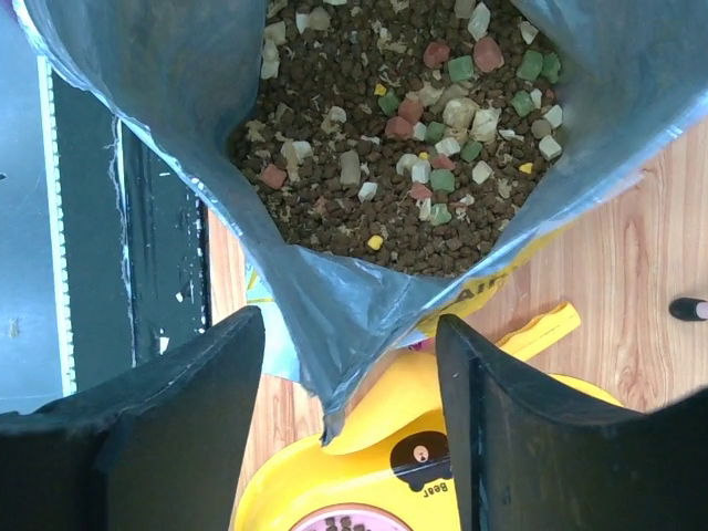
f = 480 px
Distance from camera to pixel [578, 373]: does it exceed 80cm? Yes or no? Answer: no
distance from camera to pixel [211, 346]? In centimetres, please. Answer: 11.3
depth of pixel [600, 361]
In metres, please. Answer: 0.401
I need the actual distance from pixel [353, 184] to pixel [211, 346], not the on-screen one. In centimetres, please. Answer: 18.0
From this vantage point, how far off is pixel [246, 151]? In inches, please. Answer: 10.8
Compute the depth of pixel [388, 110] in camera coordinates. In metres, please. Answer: 0.296
